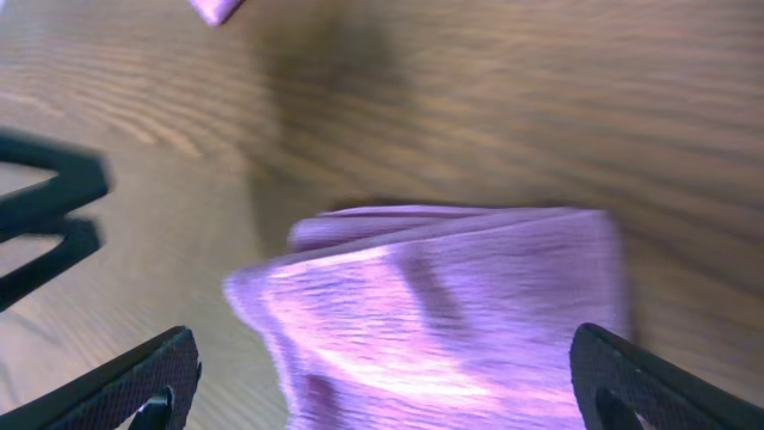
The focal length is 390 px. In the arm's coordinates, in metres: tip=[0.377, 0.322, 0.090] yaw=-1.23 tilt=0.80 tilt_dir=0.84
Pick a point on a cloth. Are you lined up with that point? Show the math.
Cloth: pixel (423, 306)
Where the gripper would land if lowered straight down: (462, 337)
Offset right in the picture ≈ -0.015 m
Offset up in the picture ≈ 0.013 m
Picture right, in the arm's axes = (cos(yaw), sin(yaw)) = (cos(-1.23), sin(-1.23)) = (0.334, -0.942)
Picture up, in the arm's axes = (-sin(yaw), cos(yaw)) = (0.942, 0.334)
Move = offset right × picture right + offset up × picture up = -0.015 × (0.334, -0.942) + 0.013 × (0.942, 0.334) = (0.007, 0.018) m
Target = tip + move = (0.377, 0.322) + (0.007, 0.018) = (0.384, 0.340) m
Distance to move = √(0.007² + 0.018²) = 0.019 m
Lined up (within 0.02 m)? 0.019 < 0.02, so yes
